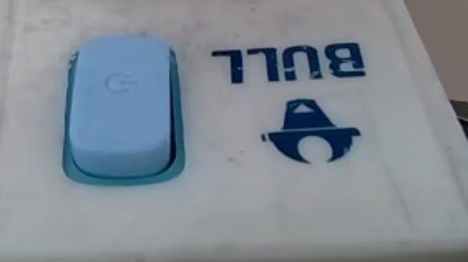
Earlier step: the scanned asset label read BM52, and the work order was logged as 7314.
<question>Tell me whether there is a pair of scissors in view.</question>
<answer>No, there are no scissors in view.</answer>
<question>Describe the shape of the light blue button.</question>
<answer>It is a rectangle with rounded corners.</answer>
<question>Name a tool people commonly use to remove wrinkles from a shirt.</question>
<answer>A clothes iron</answer>
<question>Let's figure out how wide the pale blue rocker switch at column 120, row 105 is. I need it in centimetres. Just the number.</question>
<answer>1.1</answer>
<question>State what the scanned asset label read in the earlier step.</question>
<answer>The scanned asset label read BM52.</answer>
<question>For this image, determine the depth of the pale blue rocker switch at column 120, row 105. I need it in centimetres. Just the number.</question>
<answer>6.9</answer>
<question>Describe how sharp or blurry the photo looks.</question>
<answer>The photo looks somewhat soft and blurry, without much fine detail.</answer>
